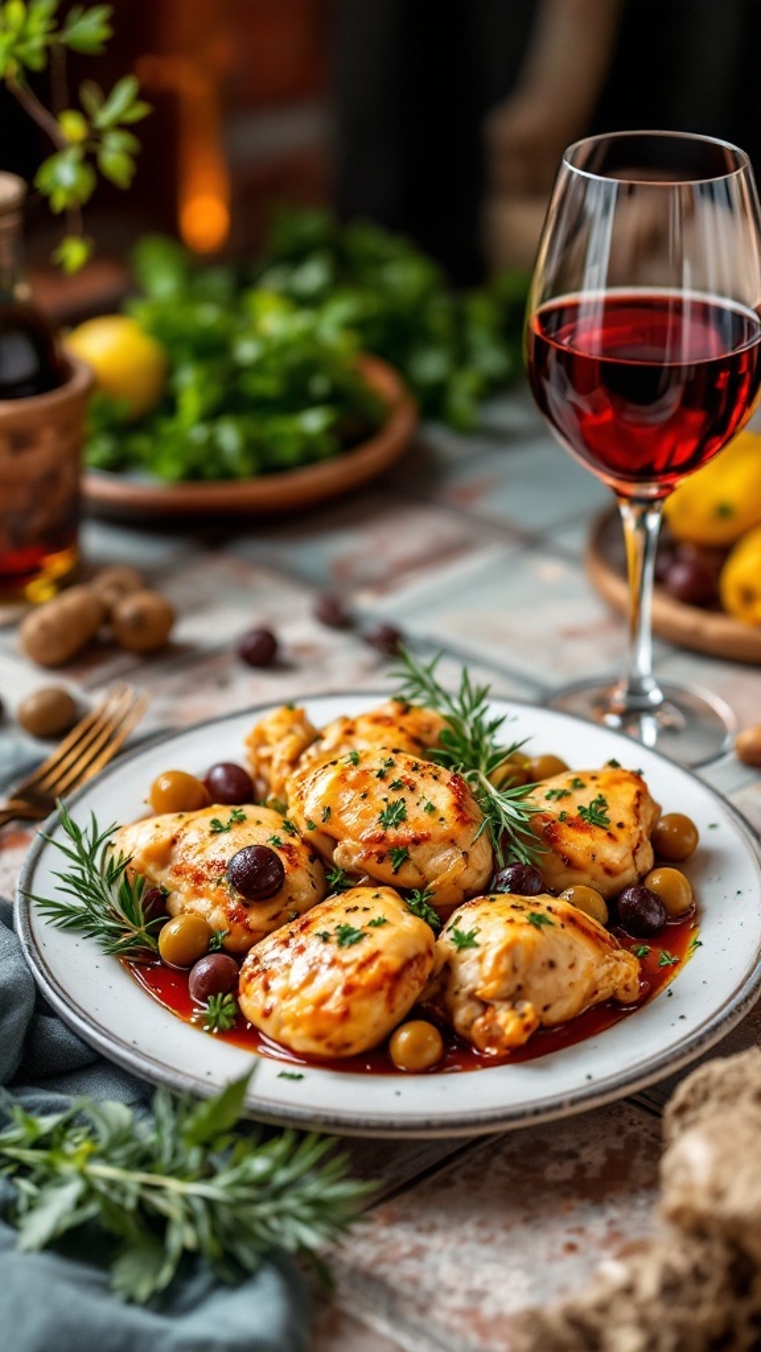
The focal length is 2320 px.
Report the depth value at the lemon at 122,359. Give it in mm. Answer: Approximately 1299 millimetres
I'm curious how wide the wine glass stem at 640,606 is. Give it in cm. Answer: Approximately 0.9 centimetres
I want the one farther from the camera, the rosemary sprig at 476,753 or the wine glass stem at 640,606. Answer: The wine glass stem
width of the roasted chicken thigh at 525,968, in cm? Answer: Approximately 6.6 centimetres
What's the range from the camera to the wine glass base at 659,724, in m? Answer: Approximately 1.016 metres
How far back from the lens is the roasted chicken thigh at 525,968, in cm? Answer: Approximately 75.2 centimetres
